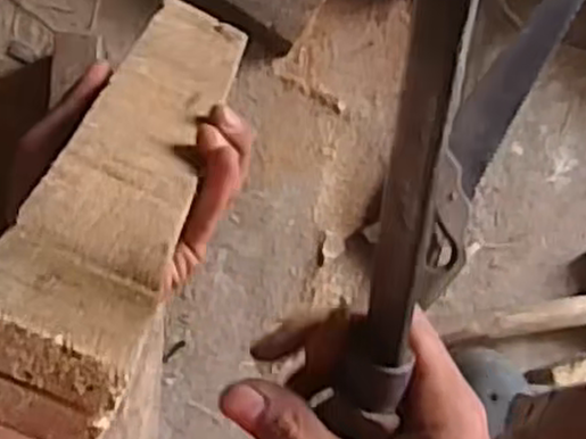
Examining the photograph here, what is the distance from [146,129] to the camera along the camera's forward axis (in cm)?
37.8

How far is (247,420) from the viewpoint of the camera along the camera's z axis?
0.301 meters

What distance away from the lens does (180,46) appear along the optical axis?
1.536 ft

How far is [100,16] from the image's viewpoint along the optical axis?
2.520 ft

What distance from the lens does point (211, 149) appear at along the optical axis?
36.9cm

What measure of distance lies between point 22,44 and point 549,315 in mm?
547

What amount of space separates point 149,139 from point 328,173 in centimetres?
43.6

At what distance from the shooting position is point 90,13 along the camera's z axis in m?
0.767

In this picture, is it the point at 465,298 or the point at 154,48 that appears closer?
the point at 154,48

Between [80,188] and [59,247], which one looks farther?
[80,188]

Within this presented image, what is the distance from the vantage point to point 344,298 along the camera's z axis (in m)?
0.795

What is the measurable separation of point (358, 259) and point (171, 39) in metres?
0.374

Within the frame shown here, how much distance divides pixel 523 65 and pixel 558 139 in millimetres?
97

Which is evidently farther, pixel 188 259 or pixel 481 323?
pixel 481 323

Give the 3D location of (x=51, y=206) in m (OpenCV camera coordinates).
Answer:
(-0.089, -0.005, 0.305)

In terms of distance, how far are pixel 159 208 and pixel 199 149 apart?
49 millimetres

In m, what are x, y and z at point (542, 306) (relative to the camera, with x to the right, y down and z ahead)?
(0.239, 0.084, 0.813)

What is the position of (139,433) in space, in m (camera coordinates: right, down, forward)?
(-0.131, 0.183, 0.706)

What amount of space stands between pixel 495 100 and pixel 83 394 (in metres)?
0.626

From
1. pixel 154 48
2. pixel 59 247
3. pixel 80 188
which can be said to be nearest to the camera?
pixel 59 247

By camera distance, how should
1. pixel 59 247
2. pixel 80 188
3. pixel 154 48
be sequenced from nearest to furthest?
pixel 59 247
pixel 80 188
pixel 154 48

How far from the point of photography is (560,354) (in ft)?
2.686

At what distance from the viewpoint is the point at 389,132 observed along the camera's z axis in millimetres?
814
